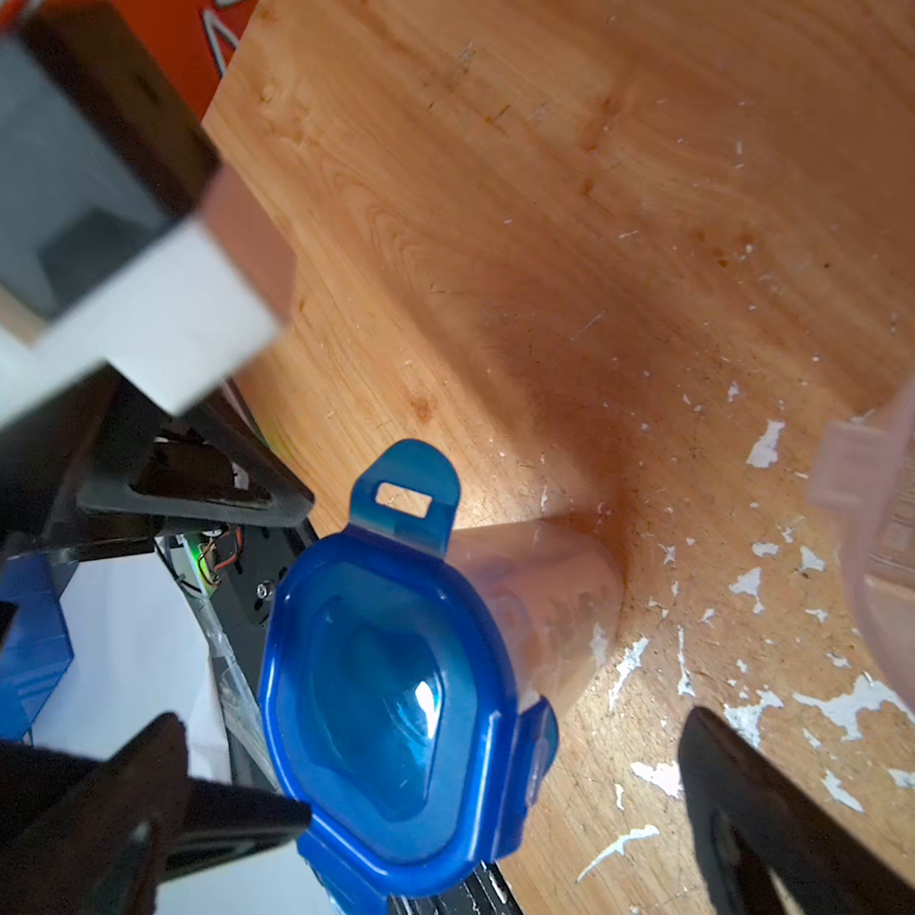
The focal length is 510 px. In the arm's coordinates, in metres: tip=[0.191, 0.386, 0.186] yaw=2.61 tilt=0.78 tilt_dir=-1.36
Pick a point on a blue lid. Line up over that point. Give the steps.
Blue lid: at (402, 745)
Going straight down, the gripper lands at: (498, 696)
Gap right in the picture ≈ -0.026 m
Gap up in the picture ≈ -0.017 m
Picture right, in the arm's axes = (cos(yaw), sin(yaw)) = (cos(2.61), sin(2.61)) = (-0.862, 0.507)
Picture up, in the arm's axes = (-sin(yaw), cos(yaw)) = (-0.507, -0.862)
Move = gap right · picture right + gap up · picture up = -0.026 · (-0.862, 0.507) + (-0.017) · (-0.507, -0.862) = (0.031, 0.001) m
New position = tip + move = (0.191, 0.386) + (0.031, 0.001) = (0.222, 0.387) m
Distance to move = √(0.031² + 0.001²) = 0.031 m
Lined up already (within 0.02 m)? 0.031 ≥ 0.02, so no
